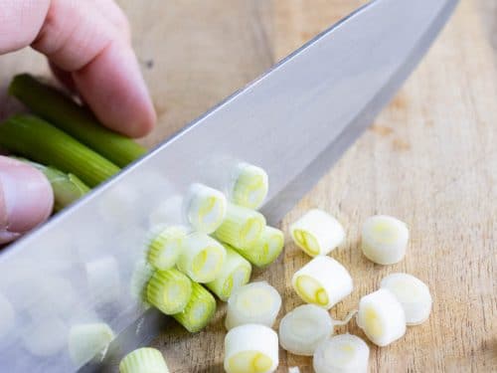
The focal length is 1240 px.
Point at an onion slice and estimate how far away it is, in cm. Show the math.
Position in the image: (322, 281)
Opposite edges: (291, 280), (352, 283)
Size in the image = sqrt((352 - 291)**2 + (283 - 280)**2) = 61 px
Real size ~ 1.5 cm
Distance from the camera = focal length * real size / size in the image = 1240 * 1.5 / 61 = 30.5 cm
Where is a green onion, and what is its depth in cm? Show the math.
Position in the image: (74, 119)
Opposite edges: (12, 81), (135, 158)
Size in the image = sqrt((135 - 12)**2 + (158 - 81)**2) = 145 px
Real size ~ 4.1 cm
Distance from the camera = focal length * real size / size in the image = 1240 * 4.1 / 145 = 35.1 cm
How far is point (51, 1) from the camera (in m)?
0.32
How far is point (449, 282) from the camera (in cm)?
30.7
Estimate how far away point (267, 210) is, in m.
0.32
